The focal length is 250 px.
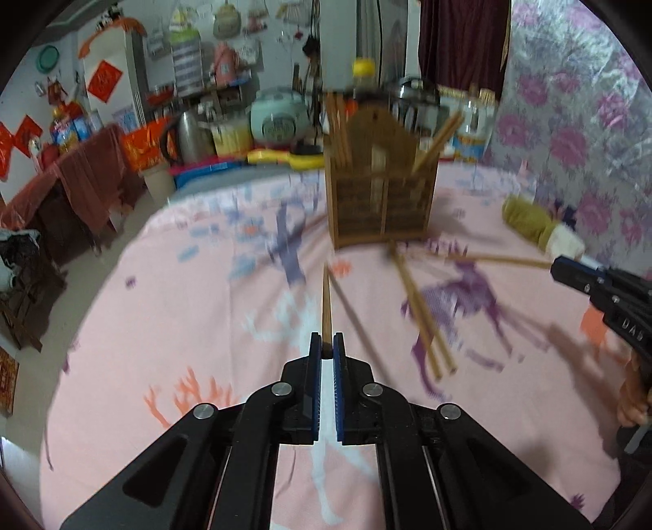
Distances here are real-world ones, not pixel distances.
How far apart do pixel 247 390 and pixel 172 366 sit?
9.2 centimetres

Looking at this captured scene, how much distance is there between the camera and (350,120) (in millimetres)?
293

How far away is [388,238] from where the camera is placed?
35.3cm

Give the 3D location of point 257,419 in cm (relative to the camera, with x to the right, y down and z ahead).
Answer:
(-2.0, 4.2, 6.3)

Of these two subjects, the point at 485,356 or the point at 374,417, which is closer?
the point at 374,417

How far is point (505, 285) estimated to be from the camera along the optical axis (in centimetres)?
28.4

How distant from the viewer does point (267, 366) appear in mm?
221

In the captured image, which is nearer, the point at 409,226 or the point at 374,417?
the point at 374,417

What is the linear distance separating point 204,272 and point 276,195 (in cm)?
23.7

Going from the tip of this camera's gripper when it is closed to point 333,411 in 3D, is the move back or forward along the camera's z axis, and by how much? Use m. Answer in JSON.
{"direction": "forward", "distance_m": 0.058}

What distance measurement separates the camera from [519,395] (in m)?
0.17

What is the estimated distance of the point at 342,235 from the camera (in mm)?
339

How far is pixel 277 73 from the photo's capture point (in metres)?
1.67

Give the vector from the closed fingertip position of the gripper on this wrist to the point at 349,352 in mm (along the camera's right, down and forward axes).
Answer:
(21, 36, 102)

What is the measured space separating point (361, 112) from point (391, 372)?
1.052 feet

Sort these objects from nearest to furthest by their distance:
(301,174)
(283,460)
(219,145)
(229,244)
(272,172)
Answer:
(283,460) < (229,244) < (301,174) < (272,172) < (219,145)

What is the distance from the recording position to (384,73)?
149.7 centimetres

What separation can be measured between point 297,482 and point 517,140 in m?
0.91

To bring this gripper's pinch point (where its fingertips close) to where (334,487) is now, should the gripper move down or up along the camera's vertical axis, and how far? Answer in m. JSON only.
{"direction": "down", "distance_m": 0.122}

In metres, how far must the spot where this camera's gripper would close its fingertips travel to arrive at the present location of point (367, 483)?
0.12

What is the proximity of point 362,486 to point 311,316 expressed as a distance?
0.581 feet

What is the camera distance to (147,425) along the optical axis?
0.531ft

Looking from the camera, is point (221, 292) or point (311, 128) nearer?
point (221, 292)

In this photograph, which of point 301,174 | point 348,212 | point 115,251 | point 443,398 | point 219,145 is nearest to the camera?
point 443,398

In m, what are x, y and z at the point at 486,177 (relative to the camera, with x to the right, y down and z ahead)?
(0.458, -0.289, 0.572)

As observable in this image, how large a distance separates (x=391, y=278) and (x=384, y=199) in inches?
4.12

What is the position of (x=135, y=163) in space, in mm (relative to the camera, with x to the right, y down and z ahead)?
(-1461, -872, 1342)
